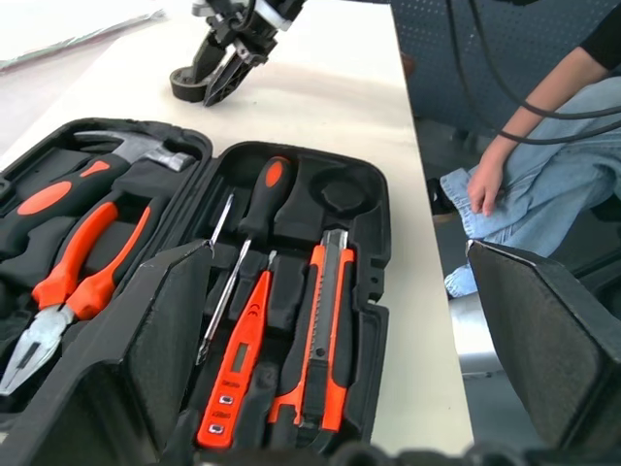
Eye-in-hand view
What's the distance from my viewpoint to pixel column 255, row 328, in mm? Approx. 222 millimetres
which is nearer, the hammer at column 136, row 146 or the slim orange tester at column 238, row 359 The slim orange tester
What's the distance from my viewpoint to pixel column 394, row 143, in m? Approx. 0.397 metres
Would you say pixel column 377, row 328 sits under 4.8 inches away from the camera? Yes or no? No
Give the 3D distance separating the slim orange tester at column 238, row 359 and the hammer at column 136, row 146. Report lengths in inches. Approx. 8.5 inches
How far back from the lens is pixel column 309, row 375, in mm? Approx. 206 millimetres
